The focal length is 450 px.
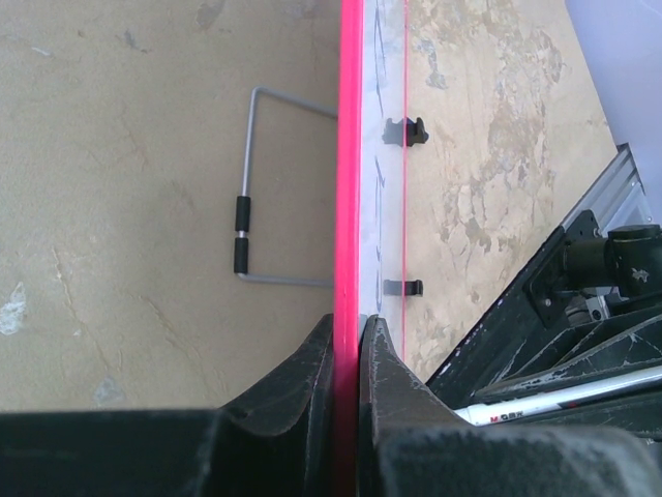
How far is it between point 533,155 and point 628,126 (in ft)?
0.882

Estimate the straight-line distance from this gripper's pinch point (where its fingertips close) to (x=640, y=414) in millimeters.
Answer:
133

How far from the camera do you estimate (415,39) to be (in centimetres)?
46.4

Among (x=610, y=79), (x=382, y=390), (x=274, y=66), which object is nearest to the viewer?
(x=382, y=390)

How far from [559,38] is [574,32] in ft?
0.182

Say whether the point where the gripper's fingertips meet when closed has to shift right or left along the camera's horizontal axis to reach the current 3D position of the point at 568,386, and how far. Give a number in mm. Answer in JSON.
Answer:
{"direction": "right", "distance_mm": 101}

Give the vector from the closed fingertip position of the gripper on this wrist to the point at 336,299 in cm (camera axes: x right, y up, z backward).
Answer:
(-0.6, 1.3, 3.7)

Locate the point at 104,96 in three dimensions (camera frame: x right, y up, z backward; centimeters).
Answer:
(-14.7, 9.9, -30.6)

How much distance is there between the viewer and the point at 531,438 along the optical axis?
34 millimetres

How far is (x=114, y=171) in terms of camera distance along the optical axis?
304 mm

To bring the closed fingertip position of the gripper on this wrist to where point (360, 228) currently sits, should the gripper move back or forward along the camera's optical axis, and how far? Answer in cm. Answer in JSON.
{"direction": "back", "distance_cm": 3.3}

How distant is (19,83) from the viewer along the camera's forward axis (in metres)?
0.283

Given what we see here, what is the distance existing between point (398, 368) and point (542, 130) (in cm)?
58.2

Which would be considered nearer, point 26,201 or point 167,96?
point 26,201

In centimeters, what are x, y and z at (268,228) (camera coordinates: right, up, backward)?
(-4.8, 1.6, -35.6)

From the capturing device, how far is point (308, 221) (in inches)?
14.79

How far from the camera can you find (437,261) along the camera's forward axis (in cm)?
45.2

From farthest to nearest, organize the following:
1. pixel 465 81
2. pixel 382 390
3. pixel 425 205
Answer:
pixel 465 81 > pixel 425 205 > pixel 382 390

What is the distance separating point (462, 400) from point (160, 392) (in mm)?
296

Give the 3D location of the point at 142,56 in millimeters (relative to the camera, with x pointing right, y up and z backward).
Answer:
(-129, 132, -320)

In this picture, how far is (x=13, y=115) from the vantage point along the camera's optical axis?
280mm

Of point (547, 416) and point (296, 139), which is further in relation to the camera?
point (296, 139)

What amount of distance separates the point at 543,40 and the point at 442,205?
1.112ft

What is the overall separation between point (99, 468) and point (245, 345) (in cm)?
31.3

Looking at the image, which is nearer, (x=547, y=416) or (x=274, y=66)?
(x=547, y=416)

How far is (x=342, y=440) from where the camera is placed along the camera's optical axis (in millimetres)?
101

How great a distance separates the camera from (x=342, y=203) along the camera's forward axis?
0.370 feet
